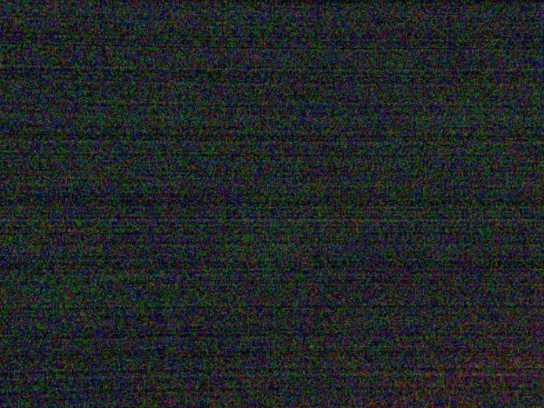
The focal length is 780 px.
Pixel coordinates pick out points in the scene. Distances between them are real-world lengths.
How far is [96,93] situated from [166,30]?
92 cm

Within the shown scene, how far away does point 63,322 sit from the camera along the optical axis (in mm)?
7018

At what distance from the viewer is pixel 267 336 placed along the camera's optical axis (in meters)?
7.42

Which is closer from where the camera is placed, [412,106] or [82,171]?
[82,171]

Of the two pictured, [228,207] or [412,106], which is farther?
[412,106]

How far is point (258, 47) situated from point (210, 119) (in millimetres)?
899

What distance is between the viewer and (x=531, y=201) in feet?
46.1

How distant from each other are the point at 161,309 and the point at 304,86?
360 cm

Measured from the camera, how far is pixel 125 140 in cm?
839

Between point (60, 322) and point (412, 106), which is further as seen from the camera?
point (412, 106)

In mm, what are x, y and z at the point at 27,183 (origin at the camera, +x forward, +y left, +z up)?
(6724, 1936, 161)

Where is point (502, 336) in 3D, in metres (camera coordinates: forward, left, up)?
(7.37, -2.24, -1.26)

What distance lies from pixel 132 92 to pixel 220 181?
1455 mm

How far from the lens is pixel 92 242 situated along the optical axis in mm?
7294

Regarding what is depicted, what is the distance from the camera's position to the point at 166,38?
888cm

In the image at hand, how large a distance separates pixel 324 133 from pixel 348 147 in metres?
0.50

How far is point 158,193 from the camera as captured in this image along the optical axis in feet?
26.9

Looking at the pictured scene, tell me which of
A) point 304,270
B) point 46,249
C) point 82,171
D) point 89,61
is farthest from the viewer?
point 304,270

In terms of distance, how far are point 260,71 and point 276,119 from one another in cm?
68

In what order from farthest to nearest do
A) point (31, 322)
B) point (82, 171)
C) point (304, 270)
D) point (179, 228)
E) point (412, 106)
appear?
point (412, 106), point (304, 270), point (179, 228), point (82, 171), point (31, 322)

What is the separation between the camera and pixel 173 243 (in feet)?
26.8

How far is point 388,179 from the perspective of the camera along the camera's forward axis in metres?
9.25

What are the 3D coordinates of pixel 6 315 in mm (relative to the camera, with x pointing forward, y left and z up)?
(6723, 2092, -869)
